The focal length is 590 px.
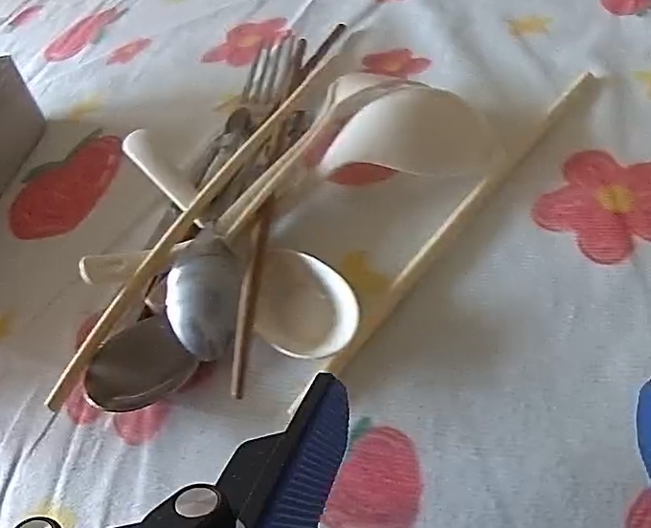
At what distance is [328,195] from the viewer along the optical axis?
0.773ft

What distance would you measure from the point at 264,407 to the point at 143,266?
73mm

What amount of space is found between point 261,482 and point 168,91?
11.47 inches

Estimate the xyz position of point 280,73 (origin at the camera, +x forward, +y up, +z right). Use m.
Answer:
(0.306, 0.101, -0.027)

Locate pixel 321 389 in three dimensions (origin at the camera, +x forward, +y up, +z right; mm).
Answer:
(116, -25, -1)

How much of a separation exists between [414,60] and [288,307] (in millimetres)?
156

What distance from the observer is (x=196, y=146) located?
286 millimetres

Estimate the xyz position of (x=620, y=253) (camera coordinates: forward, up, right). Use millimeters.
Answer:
(179, 3, 97)

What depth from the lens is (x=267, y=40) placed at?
13.38 inches

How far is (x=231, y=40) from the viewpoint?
0.354 metres

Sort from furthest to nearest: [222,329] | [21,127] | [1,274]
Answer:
[21,127] → [1,274] → [222,329]

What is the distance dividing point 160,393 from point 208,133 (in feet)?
0.490

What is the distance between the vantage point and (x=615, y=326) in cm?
16.3

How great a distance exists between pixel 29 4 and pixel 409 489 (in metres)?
0.706

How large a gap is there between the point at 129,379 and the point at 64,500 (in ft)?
0.176

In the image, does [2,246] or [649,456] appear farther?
[2,246]

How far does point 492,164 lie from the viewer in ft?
0.721

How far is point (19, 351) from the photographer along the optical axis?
23.3 cm

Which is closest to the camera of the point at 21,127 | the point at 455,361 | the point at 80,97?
the point at 455,361

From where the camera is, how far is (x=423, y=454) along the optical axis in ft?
0.520

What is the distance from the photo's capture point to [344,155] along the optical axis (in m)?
0.218

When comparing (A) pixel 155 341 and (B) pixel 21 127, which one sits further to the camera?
(B) pixel 21 127
